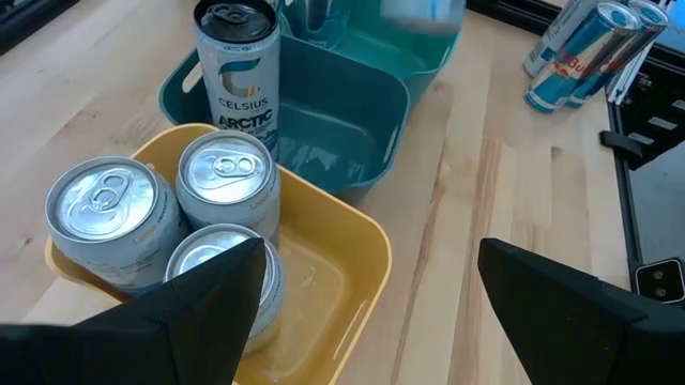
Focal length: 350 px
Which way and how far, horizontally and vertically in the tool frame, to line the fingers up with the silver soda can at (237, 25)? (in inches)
3.3 in left / 3.3 in up
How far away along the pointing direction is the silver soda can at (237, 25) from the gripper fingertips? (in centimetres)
15.6 cm
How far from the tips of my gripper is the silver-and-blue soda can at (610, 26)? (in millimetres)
435 mm
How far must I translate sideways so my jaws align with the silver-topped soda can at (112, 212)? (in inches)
5.4 in left
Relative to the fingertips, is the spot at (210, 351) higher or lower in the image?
lower
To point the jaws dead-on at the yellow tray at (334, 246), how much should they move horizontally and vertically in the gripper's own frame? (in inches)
0.8 in left / 3.5 in down
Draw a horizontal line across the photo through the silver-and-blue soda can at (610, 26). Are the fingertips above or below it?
below
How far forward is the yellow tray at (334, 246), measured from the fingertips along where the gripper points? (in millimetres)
173 mm
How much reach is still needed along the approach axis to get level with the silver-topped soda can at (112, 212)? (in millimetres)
76 mm
